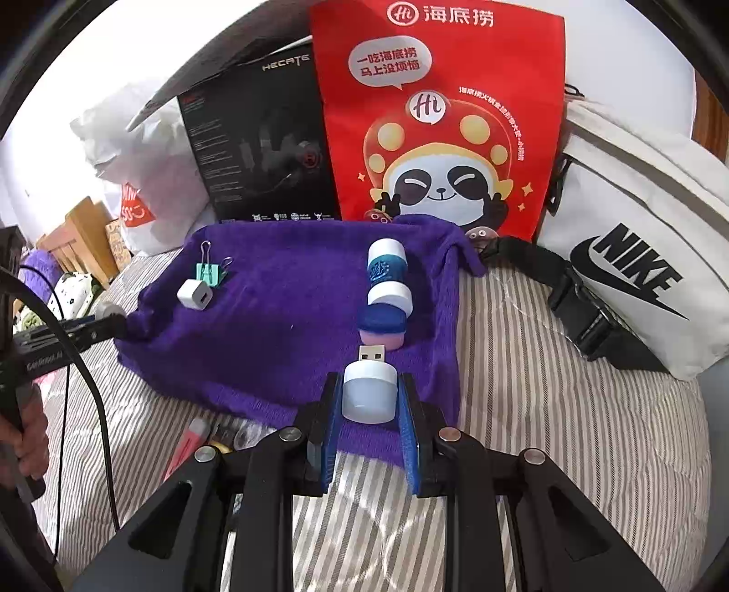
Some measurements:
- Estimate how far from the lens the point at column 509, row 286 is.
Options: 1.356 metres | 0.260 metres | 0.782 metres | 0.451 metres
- 0.260 metres
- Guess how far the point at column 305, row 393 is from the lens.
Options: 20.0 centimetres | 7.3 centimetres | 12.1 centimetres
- 20.0 centimetres
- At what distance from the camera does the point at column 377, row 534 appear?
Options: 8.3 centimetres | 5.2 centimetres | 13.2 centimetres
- 13.2 centimetres
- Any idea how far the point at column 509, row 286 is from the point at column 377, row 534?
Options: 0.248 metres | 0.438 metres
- 0.248 metres
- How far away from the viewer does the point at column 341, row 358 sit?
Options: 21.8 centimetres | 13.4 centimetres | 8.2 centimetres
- 21.8 centimetres
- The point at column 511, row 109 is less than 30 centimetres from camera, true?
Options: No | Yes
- Yes
